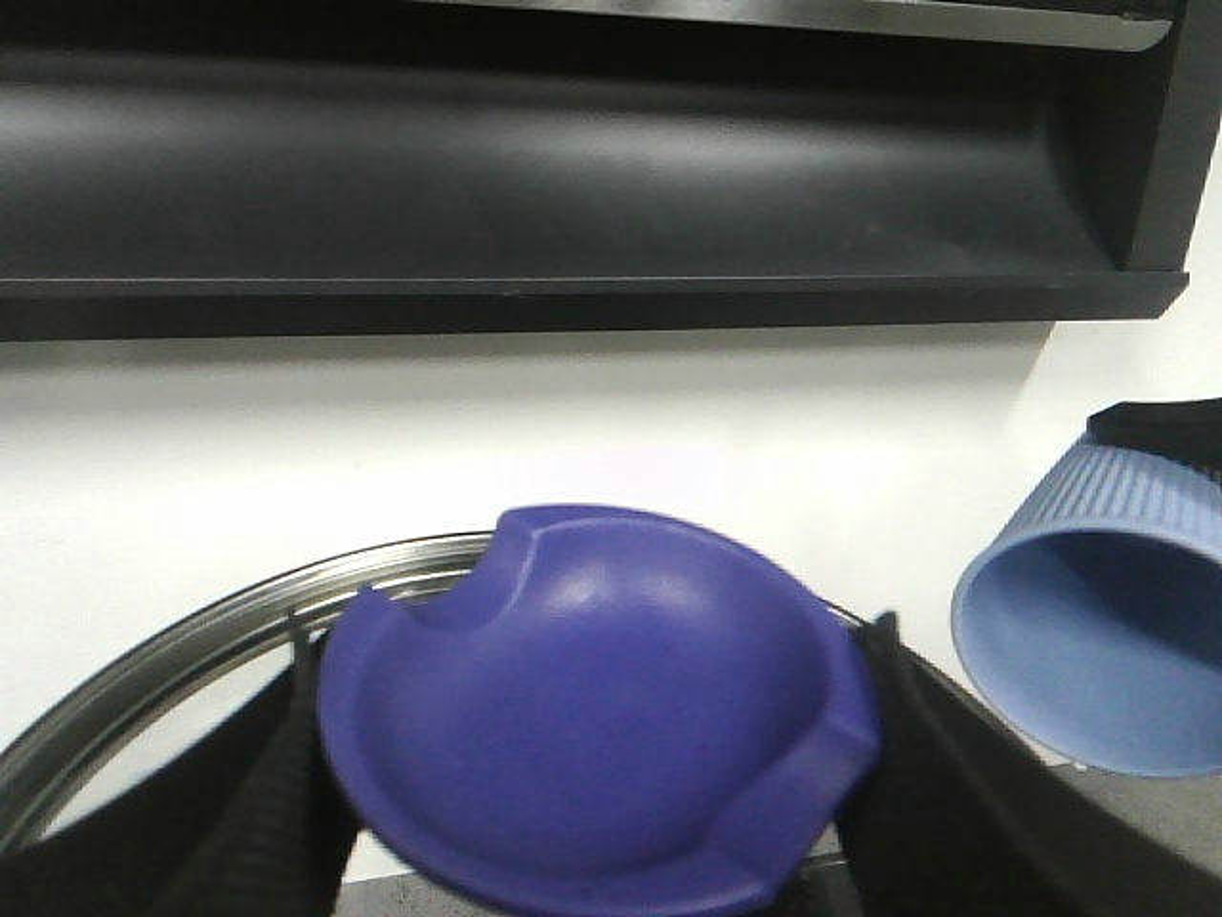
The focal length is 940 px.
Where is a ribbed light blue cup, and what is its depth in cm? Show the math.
Pixel: (1089, 612)
Opposite edges: (1087, 436), (1087, 763)
Span in the image = 763 - 436 = 327 px
Actual span ≈ 9.5 cm
Distance from the camera = focal length · actual span / span in the image = 940 · 9.5 / 327 = 27.3 cm
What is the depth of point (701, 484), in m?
0.48
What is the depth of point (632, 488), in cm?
47.2
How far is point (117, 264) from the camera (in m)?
0.33
